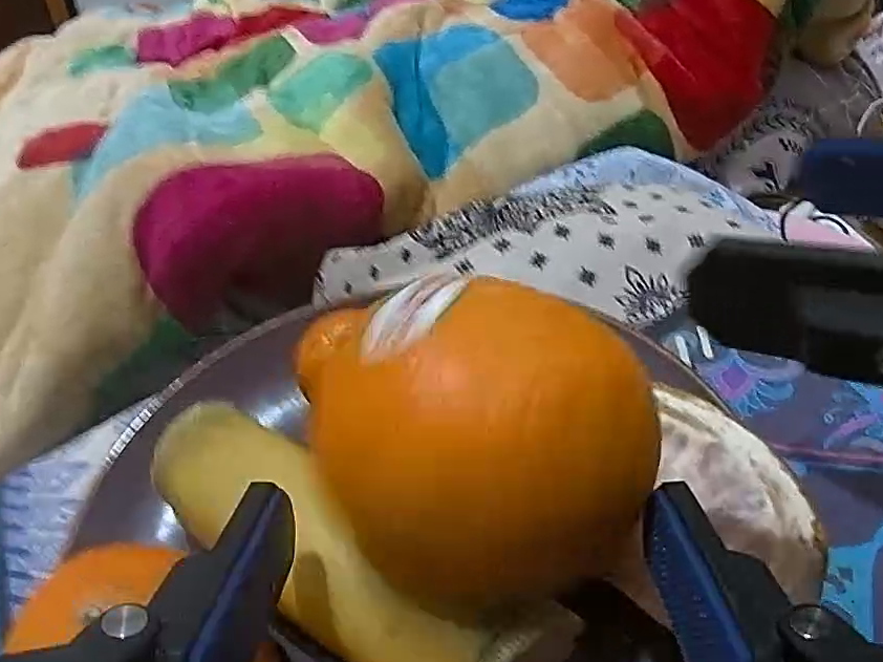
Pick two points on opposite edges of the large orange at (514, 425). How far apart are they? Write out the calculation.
Actual span ≈ 5.7 cm
Opposite edges: (334, 494), (648, 376)
Span in pixels = √((648 - 334)² + (494 - 376)²) = 335 px
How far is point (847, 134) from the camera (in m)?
0.57
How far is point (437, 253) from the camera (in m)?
0.31
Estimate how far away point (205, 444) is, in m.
0.15
